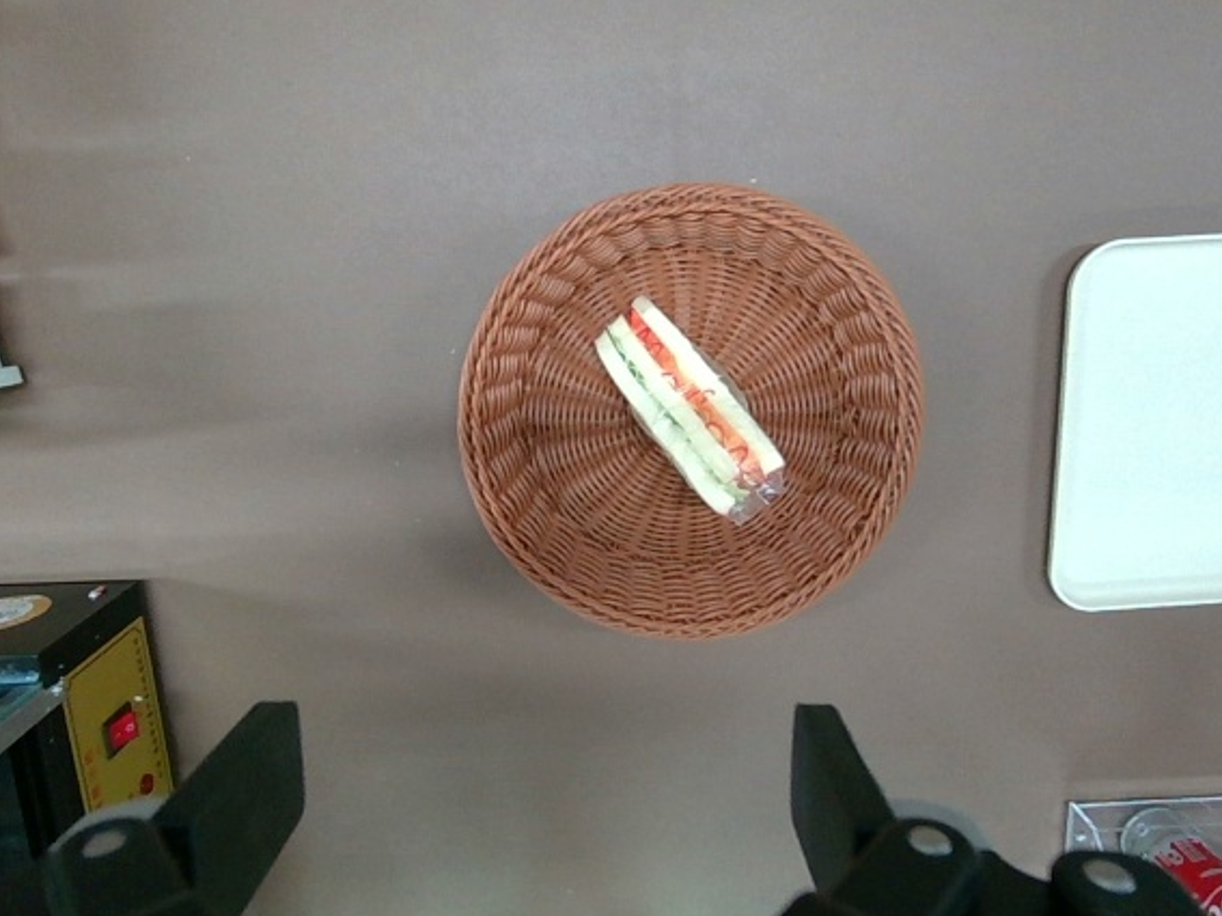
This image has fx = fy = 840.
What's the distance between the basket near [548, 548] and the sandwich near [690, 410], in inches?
The distance separating the basket near [548, 548] and the sandwich near [690, 410] is roughly 5.8 inches.
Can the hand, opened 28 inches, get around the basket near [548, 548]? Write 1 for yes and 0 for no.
1
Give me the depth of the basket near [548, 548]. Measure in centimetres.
Looking through the camera, the basket near [548, 548] is about 56.4 centimetres away.
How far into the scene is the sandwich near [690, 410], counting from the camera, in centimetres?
The sandwich near [690, 410] appears at a camera distance of 48.6 centimetres.
